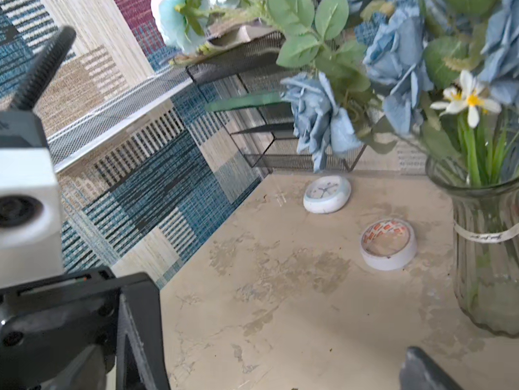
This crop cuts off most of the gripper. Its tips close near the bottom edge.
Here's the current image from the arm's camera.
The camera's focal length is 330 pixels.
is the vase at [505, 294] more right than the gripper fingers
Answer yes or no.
yes
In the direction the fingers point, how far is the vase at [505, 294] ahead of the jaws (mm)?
220 mm
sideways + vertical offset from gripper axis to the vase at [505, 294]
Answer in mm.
right: 271 mm, then down: 183 mm
